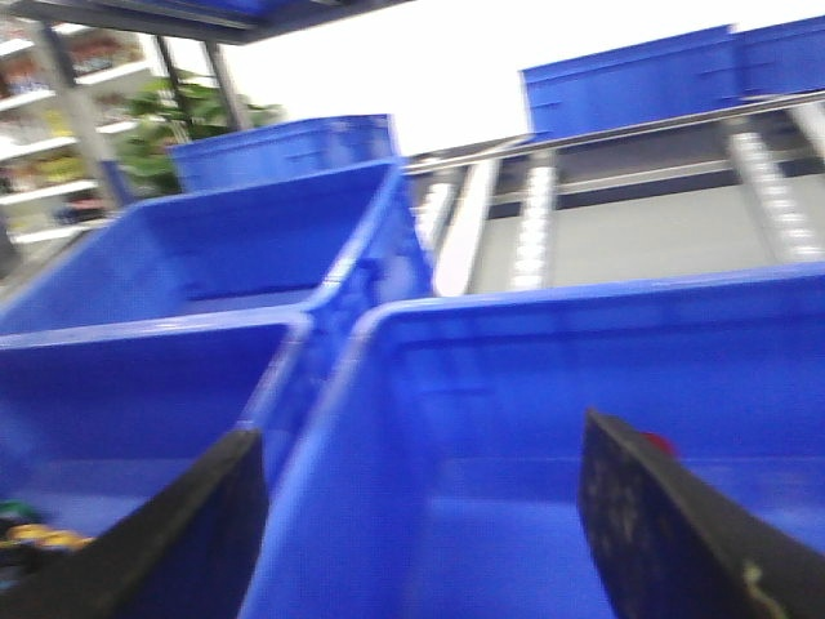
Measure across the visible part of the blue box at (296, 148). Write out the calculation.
Actual size ≈ 64.6 cm
Opposite edges: (178, 172), (389, 130)
Apparent size = √((389 − 178)² + (172 − 130)²) = 215 px
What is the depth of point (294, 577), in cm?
33.7
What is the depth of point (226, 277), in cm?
94.0
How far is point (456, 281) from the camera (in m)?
0.801
